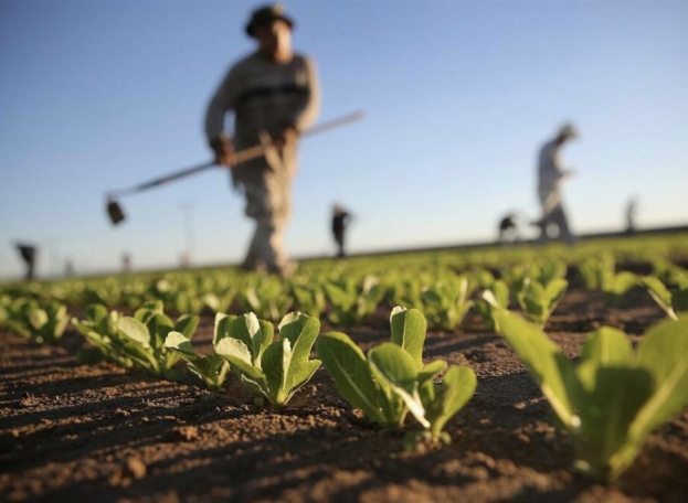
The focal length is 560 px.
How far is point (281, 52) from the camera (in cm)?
367.4
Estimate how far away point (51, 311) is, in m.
1.93
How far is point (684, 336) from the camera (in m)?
1.05
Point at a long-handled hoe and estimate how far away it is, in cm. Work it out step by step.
Pixel: (203, 167)
Edges: (106, 204), (360, 111)
Size in pixels = √((360 − 106)² + (204 − 111)²) = 270 px
True size ≈ 163.2 cm
Depth = focal length × true size / size in pixels = 560 × 163.2 / 270 = 338.5 cm
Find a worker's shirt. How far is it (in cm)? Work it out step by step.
Pixel: (264, 107)
Edges: (232, 172), (300, 55)
Size in pixels = √((300 − 232)² + (172 − 55)²) = 135 px
True size ≈ 90.5 cm
Depth = focal length × true size / size in pixels = 560 × 90.5 / 135 = 375.4 cm
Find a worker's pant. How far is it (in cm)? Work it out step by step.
Pixel: (268, 220)
Edges: (267, 269), (271, 171)
Size in pixels = √((271 − 267)² + (269 − 171)²) = 98 px
True size ≈ 64.6 cm
Depth = focal length × true size / size in pixels = 560 × 64.6 / 98 = 369.1 cm
